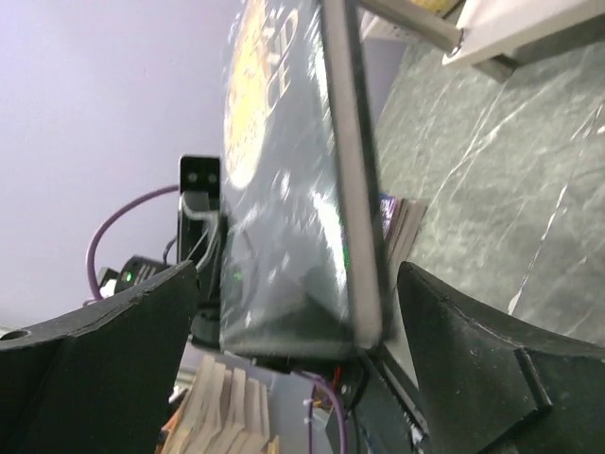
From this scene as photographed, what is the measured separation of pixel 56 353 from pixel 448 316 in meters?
0.09

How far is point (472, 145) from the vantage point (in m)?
0.41

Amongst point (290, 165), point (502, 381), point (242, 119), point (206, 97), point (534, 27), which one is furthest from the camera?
point (206, 97)

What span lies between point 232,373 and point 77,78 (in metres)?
0.64

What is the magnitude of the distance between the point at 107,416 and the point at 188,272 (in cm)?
5.9

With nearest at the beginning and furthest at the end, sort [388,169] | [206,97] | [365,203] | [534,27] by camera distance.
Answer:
[365,203]
[534,27]
[388,169]
[206,97]

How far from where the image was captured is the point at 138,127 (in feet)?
2.35

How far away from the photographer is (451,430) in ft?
0.31

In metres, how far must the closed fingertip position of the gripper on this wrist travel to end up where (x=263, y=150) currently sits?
0.06

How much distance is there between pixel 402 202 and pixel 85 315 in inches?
16.28

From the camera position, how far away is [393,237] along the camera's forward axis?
0.46 m

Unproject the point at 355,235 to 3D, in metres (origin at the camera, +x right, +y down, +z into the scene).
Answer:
(0.012, 0.003, 0.101)

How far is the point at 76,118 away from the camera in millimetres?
700

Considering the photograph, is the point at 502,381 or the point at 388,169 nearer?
the point at 502,381

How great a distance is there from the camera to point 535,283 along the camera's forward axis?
271 mm

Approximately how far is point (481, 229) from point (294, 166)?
0.27 m

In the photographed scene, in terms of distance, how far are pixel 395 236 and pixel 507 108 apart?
0.606 ft

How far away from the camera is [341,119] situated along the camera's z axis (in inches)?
4.36

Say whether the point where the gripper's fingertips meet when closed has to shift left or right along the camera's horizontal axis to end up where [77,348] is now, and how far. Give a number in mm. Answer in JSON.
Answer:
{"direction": "left", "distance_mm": 41}

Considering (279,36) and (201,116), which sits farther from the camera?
(201,116)

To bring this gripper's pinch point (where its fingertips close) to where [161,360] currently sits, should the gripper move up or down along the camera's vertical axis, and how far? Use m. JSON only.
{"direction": "down", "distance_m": 0.023}

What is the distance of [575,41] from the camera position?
0.31 m

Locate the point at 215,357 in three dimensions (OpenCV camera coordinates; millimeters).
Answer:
(-196, 271, 760)

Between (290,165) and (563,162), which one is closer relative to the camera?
(290,165)

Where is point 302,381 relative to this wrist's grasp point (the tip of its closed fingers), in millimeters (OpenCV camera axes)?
(-9, 256, 500)

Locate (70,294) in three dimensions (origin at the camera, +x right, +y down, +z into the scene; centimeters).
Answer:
(-48.6, 14.1, 74.4)

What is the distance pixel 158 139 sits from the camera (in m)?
0.73
